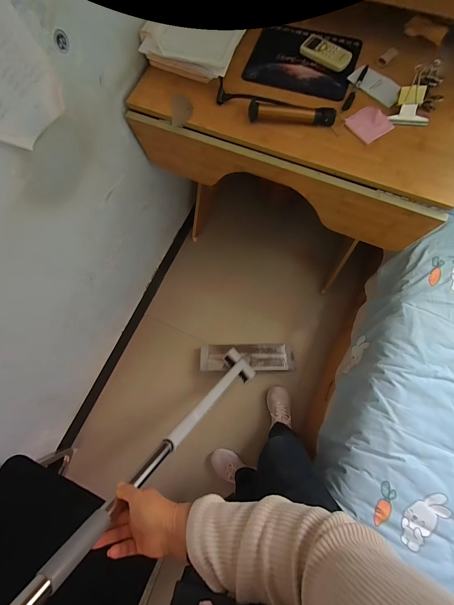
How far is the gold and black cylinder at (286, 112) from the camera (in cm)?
59.4
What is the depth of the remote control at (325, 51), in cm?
64.0
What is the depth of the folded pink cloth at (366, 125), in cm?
59.4
